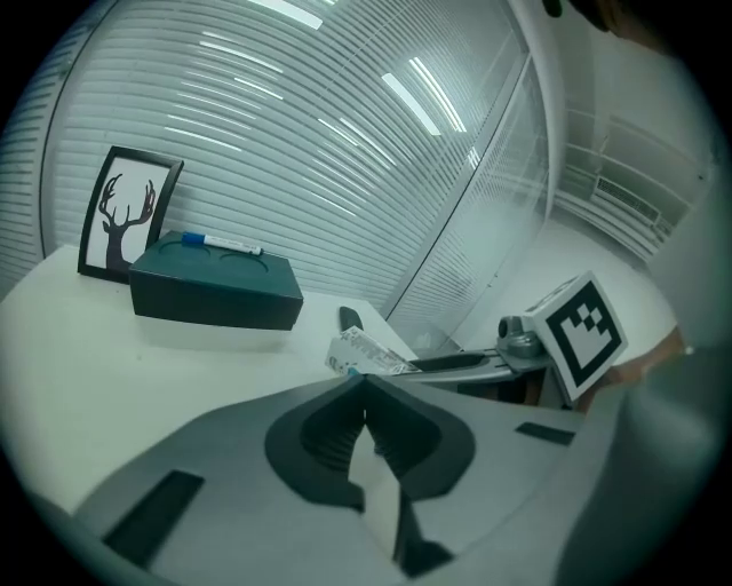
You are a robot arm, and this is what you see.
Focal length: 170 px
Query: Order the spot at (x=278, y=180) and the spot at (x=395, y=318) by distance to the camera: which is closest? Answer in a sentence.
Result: The spot at (x=278, y=180) sits closer.
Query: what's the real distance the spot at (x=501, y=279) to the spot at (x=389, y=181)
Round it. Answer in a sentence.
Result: They're about 181 cm apart.
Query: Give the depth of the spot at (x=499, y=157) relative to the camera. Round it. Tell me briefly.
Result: Maybe 52 cm.
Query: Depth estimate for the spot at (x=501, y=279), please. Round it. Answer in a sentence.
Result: The depth is 155 cm.
